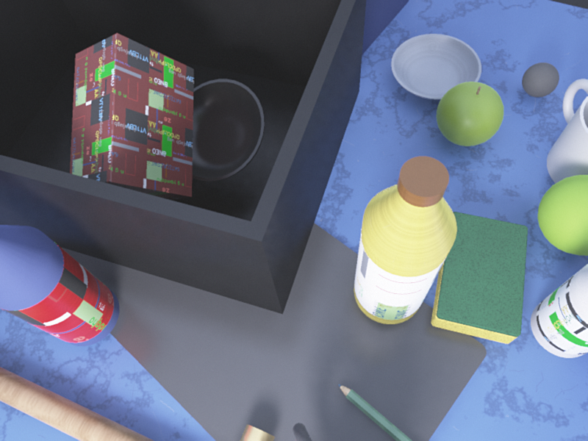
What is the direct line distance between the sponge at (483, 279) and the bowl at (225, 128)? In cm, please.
~30.1 cm
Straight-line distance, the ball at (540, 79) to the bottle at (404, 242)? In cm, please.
~35.8 cm
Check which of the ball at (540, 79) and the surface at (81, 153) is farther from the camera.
the ball at (540, 79)
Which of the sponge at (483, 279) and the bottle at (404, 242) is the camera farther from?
the sponge
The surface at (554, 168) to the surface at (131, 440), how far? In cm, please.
~50.1 cm
